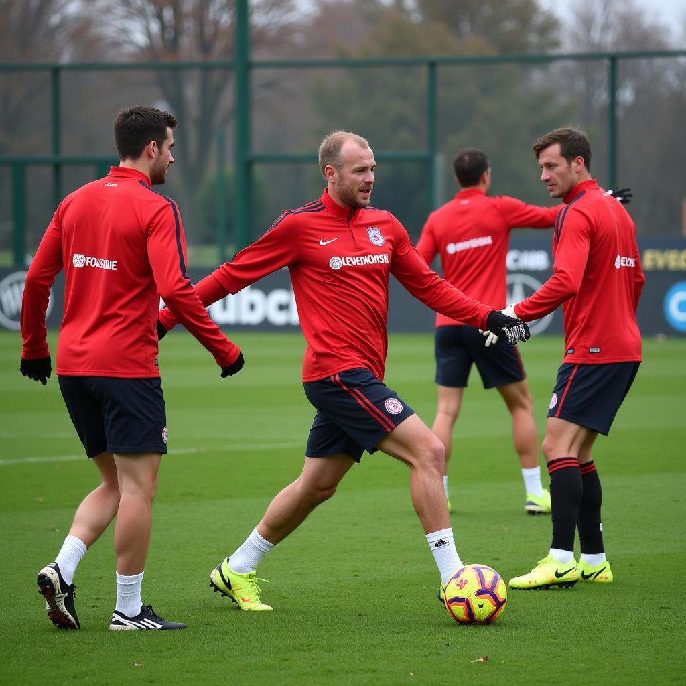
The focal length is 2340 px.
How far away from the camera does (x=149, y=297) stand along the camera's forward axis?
10320 millimetres

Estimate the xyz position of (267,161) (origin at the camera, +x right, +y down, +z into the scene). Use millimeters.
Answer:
(-1627, -3927, 50531)

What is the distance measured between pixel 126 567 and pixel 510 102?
141 ft

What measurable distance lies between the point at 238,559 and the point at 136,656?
198cm

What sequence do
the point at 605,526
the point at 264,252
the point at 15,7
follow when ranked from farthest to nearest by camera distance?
1. the point at 15,7
2. the point at 605,526
3. the point at 264,252

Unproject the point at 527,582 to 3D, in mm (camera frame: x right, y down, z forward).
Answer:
(926, 1202, 11742)

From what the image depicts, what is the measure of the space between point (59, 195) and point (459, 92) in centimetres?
948

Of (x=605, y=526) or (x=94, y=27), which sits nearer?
(x=605, y=526)

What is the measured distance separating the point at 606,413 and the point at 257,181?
4099 cm

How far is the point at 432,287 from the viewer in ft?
38.3

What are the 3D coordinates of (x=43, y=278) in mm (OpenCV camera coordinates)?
(-1335, -289, 10445)

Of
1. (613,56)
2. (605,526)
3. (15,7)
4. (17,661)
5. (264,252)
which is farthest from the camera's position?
(15,7)

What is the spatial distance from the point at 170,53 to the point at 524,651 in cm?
7078

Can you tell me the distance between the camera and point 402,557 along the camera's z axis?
13.2 m

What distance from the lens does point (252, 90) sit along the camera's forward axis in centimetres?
5387

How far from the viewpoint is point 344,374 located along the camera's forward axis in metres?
10.7

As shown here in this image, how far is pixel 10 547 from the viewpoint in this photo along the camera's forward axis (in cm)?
1368

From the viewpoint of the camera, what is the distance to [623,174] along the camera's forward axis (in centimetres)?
4850

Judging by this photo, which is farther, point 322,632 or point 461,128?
point 461,128

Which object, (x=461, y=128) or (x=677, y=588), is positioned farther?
(x=461, y=128)

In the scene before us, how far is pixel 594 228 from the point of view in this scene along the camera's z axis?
38.8ft

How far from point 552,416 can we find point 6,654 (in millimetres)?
3623

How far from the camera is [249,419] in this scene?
83.8 feet
